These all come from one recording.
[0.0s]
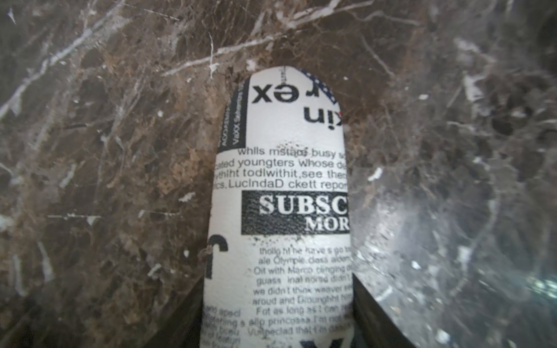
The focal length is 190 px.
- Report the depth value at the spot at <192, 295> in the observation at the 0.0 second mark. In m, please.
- About 0.078 meters.
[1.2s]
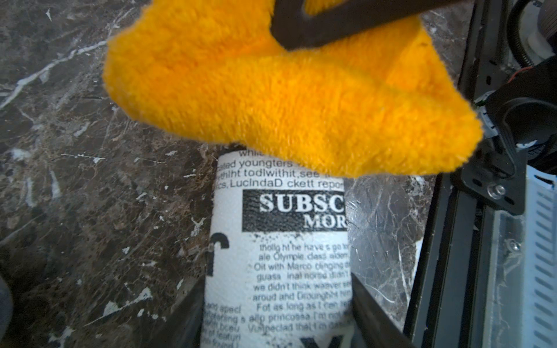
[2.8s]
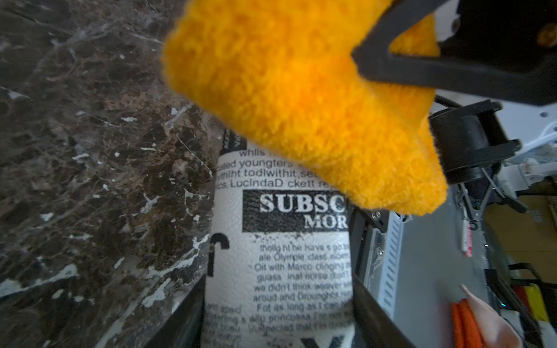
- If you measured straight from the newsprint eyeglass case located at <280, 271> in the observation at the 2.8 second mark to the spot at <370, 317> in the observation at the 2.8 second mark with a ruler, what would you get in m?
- 0.033 meters
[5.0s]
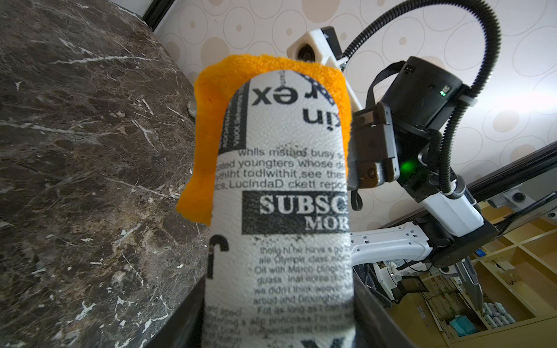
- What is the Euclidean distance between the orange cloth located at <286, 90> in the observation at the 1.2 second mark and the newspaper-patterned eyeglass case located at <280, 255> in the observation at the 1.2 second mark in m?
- Estimated: 0.058 meters.
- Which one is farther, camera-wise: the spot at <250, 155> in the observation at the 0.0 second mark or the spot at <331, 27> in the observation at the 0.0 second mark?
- Looks like the spot at <331, 27> in the observation at the 0.0 second mark.
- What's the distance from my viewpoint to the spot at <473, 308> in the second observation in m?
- The depth is 0.170 meters.
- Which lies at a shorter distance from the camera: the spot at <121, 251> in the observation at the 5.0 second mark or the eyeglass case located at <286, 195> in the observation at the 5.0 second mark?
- The eyeglass case located at <286, 195> in the observation at the 5.0 second mark is closer to the camera.
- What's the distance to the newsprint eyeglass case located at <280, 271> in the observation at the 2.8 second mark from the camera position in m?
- Roughly 0.072 meters.
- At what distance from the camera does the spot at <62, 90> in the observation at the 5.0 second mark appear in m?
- That's 0.281 meters.
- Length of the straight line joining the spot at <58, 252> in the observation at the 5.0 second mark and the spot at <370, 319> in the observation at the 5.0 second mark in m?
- It's about 0.282 meters.
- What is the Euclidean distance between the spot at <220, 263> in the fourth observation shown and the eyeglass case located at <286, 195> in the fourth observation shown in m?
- Straight line: 0.035 meters.
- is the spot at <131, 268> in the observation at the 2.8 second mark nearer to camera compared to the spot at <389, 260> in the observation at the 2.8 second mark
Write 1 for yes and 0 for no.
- 1
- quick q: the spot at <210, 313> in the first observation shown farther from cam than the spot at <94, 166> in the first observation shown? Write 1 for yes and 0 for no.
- 0
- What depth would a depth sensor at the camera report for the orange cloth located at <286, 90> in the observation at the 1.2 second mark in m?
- About 0.073 meters from the camera.
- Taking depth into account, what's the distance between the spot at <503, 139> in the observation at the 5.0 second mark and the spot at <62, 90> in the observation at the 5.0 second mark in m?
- Straight line: 0.970 meters.
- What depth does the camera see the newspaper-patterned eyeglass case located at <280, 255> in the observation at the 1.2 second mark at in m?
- I'd say 0.074 meters.
